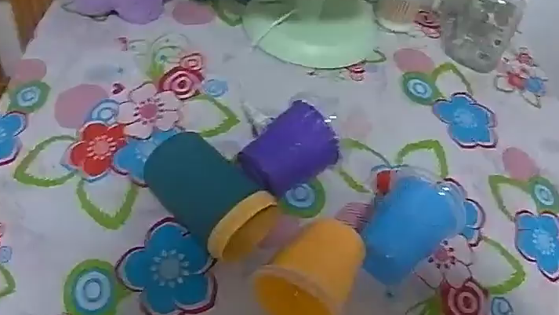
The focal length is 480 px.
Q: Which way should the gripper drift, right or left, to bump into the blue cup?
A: right
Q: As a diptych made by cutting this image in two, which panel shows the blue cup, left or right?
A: right
